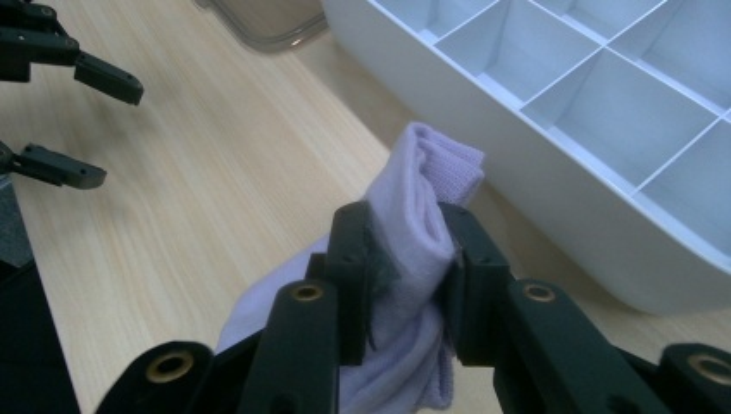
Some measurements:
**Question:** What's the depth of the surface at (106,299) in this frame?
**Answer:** Close to 23.1 cm.

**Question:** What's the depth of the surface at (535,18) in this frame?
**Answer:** Close to 21.2 cm.

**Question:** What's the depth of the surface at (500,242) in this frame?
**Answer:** Close to 21.2 cm.

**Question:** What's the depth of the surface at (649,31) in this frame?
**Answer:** Close to 21.9 cm.

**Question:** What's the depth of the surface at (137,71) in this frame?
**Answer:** Close to 31.1 cm.

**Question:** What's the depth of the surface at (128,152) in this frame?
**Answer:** Close to 27.7 cm.

